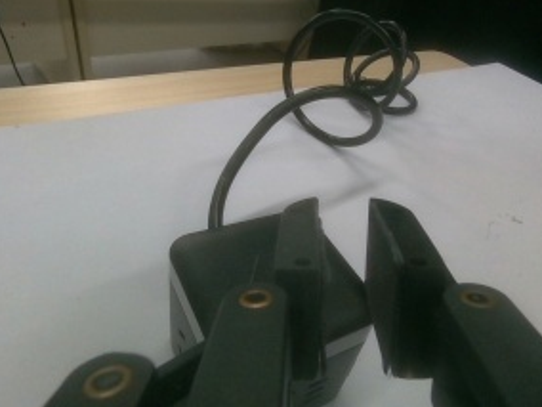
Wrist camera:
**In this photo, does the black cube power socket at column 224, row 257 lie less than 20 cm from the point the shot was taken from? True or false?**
True

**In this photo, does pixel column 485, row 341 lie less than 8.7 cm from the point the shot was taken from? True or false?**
True

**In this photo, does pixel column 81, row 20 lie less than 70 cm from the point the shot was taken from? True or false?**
False

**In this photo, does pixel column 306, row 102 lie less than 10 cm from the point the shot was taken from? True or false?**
False

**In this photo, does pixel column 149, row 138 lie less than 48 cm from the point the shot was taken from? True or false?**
True

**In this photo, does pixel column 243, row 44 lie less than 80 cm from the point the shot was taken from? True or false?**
False

